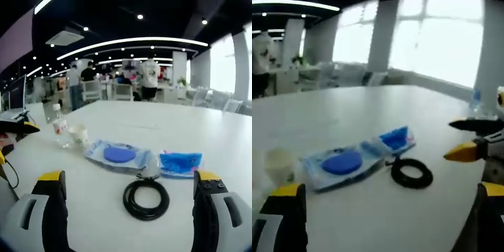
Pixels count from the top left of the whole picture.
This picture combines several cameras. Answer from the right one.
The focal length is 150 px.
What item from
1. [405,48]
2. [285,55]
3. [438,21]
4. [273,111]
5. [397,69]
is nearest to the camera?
[273,111]

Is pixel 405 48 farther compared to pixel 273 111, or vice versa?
pixel 405 48

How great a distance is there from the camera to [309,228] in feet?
0.624

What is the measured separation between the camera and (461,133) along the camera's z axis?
656 millimetres

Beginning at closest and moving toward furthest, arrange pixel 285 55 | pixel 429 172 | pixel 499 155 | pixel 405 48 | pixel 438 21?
pixel 499 155
pixel 429 172
pixel 438 21
pixel 405 48
pixel 285 55

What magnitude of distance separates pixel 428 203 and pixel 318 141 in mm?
369

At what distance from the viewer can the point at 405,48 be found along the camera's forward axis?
8.373ft

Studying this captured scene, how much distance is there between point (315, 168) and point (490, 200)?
344mm

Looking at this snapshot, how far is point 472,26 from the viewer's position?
156.5 cm

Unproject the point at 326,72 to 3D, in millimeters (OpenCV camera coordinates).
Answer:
(-1013, -1011, 2573)

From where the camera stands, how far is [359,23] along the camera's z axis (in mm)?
3174

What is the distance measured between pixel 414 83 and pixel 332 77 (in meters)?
1.601

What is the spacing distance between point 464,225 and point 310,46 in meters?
6.643

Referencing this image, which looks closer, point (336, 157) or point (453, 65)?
point (336, 157)

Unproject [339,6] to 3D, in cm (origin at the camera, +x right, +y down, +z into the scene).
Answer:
(-131.1, -367.0, 334.3)

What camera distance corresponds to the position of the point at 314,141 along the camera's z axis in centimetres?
44.7

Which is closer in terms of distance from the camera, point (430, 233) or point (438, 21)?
point (430, 233)

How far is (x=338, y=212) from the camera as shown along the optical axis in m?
0.237

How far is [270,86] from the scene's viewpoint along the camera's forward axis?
97.61 inches

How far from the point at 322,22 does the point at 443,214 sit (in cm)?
613.8

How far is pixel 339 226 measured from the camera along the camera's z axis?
0.688ft

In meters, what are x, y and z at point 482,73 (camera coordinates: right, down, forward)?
(1.543, -0.794, 1.698)

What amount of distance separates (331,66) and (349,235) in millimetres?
2896
